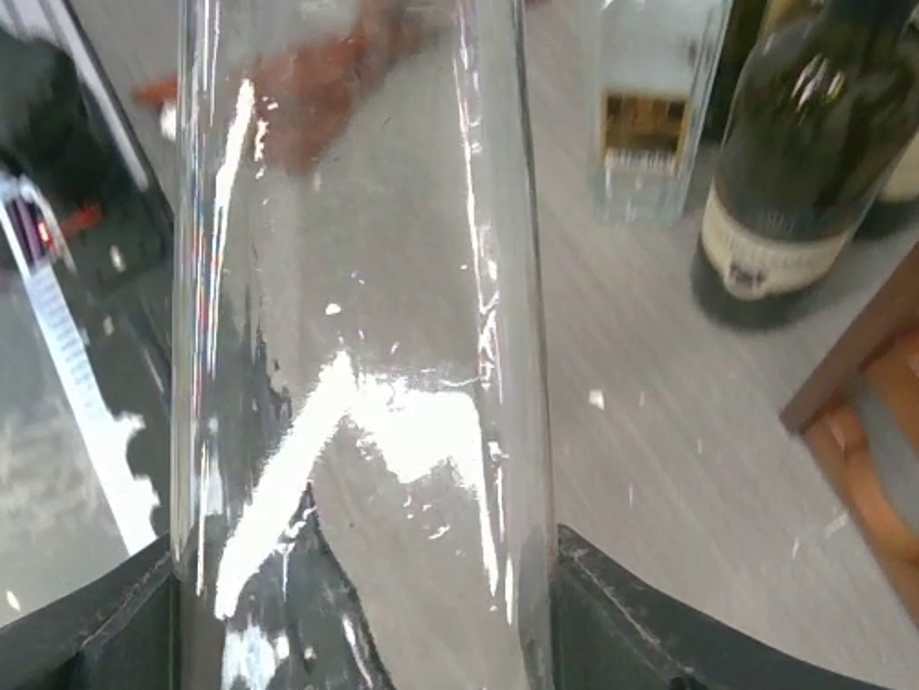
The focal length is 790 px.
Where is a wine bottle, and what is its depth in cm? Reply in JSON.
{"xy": [837, 83], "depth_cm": 29.9}
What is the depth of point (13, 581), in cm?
56.6
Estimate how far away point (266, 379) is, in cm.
10.9
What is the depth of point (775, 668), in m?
0.080
